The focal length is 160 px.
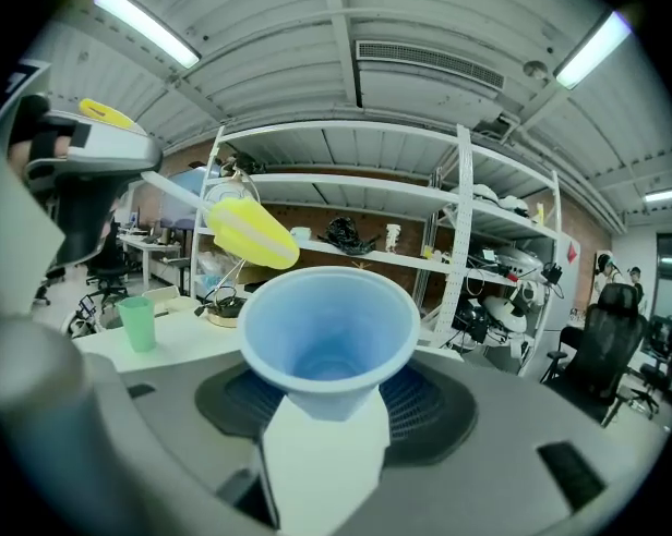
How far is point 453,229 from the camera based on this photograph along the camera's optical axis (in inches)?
56.74

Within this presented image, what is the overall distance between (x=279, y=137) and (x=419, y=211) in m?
1.344

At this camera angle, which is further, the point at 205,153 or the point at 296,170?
the point at 205,153

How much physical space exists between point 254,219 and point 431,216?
168.5 centimetres

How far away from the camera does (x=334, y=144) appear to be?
46.86 inches

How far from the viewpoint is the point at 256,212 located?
141 millimetres

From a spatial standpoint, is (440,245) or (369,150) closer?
(369,150)

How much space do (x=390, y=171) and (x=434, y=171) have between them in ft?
1.432

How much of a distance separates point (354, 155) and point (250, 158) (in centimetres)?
95.3

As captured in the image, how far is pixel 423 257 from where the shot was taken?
1.083m

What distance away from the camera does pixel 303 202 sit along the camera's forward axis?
163.3 cm

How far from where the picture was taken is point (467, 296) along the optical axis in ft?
3.484

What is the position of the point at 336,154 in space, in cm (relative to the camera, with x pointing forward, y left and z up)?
(135.1, -0.5, 105.6)

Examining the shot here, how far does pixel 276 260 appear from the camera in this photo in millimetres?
169

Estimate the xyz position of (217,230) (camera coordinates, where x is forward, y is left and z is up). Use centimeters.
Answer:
(13.0, 10.8, 3.4)

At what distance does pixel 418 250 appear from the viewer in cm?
153.8

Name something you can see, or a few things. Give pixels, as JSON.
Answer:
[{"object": "blue cup", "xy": [330, 318]}]

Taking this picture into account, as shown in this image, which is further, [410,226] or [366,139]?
[410,226]
